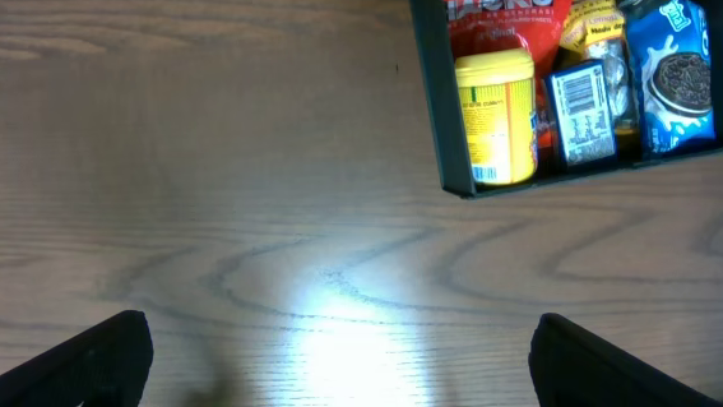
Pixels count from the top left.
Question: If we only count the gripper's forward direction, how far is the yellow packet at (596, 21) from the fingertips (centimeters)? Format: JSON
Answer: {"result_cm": 25.7}

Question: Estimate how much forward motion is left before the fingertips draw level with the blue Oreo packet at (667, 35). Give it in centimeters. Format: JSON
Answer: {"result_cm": 22.7}

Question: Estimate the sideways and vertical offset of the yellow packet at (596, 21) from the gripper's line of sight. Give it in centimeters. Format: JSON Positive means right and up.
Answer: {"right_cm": 19.2, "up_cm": 4.9}

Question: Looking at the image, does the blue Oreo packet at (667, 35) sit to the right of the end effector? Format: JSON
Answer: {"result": true}

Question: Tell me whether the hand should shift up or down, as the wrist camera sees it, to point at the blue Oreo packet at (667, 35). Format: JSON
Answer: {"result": "up"}

